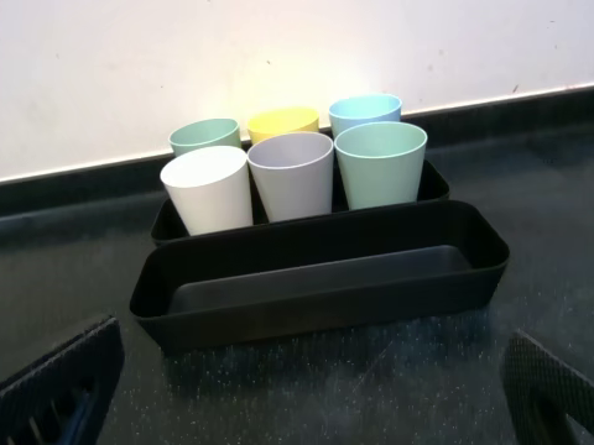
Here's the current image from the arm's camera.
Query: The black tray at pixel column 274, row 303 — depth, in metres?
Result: around 0.307 metres
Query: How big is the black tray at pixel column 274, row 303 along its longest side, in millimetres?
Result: around 310 millimetres
